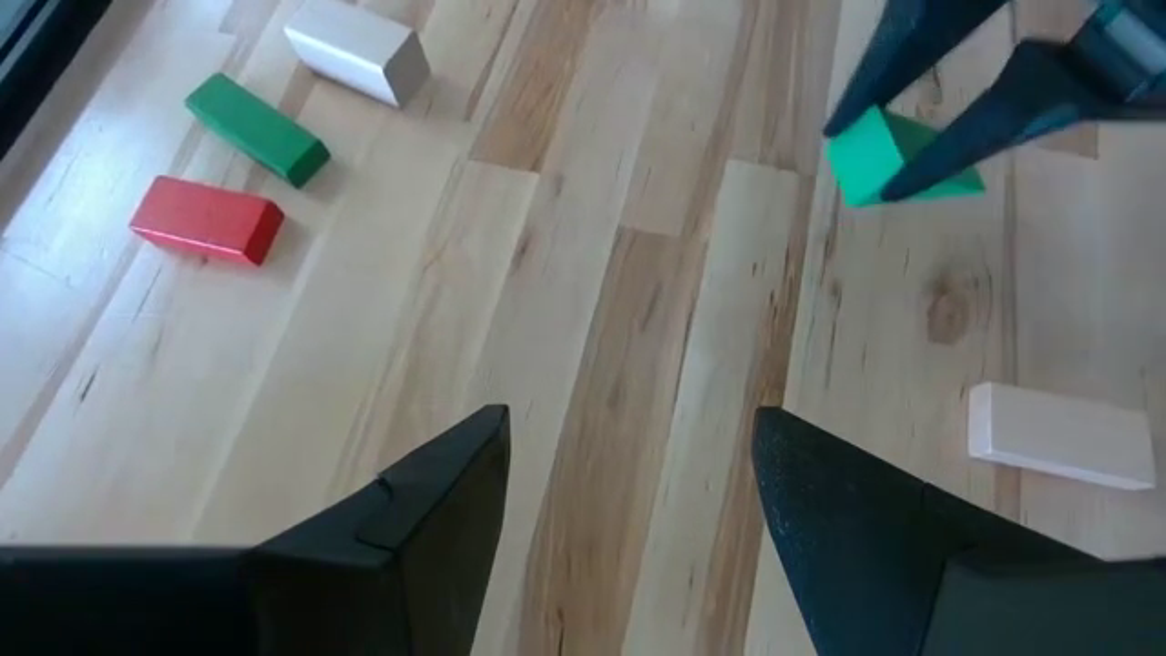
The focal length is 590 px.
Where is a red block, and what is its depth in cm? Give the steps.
Location: (204, 219)
Edges: (141, 206), (274, 235)
Apparent size = √((274 − 141)² + (235 − 206)²) = 136 px
Real size ≈ 6.4 cm
Depth = focal length × real size ÷ apparent size = 590 × 6.4 ÷ 136 = 27.8 cm
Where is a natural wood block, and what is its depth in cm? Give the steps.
Location: (1063, 436)
Edges: (1055, 475), (1070, 398)
Apparent size = √((1070 − 1055)² + (475 − 398)²) = 78 px
Real size ≈ 3.2 cm
Depth = focal length × real size ÷ apparent size = 590 × 3.2 ÷ 78 = 24.2 cm
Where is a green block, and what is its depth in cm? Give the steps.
Location: (237, 115)
Edges: (242, 151), (271, 108)
Apparent size = √((271 − 242)² + (151 − 108)²) = 52 px
Real size ≈ 2.6 cm
Depth = focal length × real size ÷ apparent size = 590 × 2.6 ÷ 52 = 29.5 cm
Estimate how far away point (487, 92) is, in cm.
31.2
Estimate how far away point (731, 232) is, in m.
0.28
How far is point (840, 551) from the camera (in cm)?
7.9
